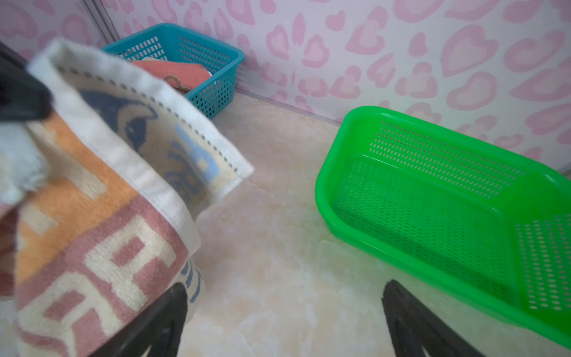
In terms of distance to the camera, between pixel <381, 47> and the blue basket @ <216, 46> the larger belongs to the blue basket @ <216, 46>.
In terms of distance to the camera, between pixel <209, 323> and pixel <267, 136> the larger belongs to pixel <267, 136>.
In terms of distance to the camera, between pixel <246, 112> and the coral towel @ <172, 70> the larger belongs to pixel <246, 112>.
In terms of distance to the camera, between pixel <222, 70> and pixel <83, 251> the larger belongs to pixel <222, 70>.
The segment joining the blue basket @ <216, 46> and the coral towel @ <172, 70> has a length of 5 inches.
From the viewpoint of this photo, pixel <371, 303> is 12 inches away.
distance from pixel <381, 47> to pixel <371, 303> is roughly 17 inches
